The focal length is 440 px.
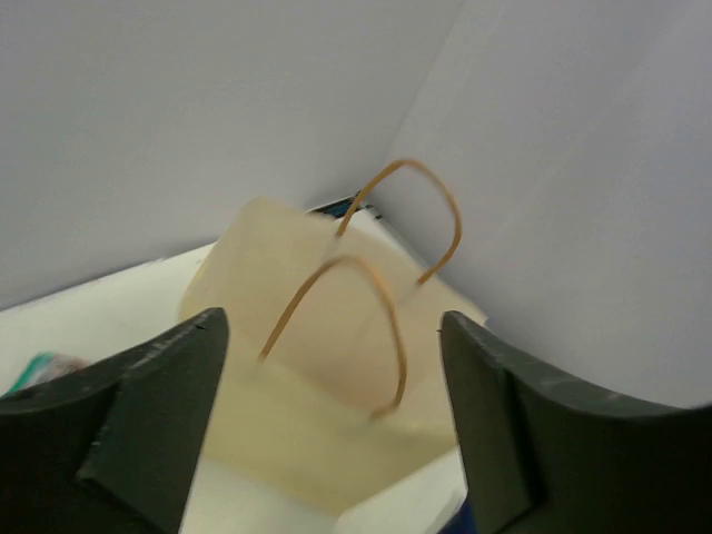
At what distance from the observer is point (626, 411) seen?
0.064 metres

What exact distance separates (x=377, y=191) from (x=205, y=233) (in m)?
0.362

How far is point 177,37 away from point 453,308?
341 millimetres

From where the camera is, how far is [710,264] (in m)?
0.504

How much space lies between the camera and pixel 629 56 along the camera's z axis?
49.2cm

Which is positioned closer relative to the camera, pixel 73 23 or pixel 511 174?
pixel 73 23

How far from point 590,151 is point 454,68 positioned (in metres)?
0.234

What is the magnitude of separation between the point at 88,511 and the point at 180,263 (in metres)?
0.549

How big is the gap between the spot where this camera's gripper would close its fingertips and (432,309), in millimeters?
235

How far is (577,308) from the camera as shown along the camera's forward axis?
635 millimetres

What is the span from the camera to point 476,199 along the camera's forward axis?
2.285 ft

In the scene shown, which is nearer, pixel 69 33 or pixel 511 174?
pixel 69 33

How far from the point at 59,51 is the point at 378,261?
300mm

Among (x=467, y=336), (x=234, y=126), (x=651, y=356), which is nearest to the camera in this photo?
(x=467, y=336)

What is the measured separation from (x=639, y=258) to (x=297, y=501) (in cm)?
50.9

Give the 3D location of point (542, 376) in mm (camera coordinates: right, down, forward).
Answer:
(39, 21, 87)

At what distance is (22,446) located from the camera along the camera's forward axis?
0.060 m

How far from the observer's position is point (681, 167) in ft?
1.614

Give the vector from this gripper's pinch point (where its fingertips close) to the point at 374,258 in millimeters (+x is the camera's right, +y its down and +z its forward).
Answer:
(28, -27, 220)

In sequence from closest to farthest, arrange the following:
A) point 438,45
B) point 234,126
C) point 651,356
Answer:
point 234,126, point 651,356, point 438,45

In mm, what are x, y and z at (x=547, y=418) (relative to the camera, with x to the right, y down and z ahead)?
(33, 25, 72)

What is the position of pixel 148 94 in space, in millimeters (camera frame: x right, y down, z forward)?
(-188, -168, 410)

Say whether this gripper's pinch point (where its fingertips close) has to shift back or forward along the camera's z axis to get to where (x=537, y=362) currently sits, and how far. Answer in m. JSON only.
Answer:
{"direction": "back", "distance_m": 0.053}

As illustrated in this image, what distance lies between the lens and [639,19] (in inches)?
18.68

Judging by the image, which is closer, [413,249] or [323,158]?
[323,158]

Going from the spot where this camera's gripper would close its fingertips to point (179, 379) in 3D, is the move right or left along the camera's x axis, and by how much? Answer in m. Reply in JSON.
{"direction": "left", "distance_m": 0.038}

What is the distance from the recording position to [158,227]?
0.555 metres
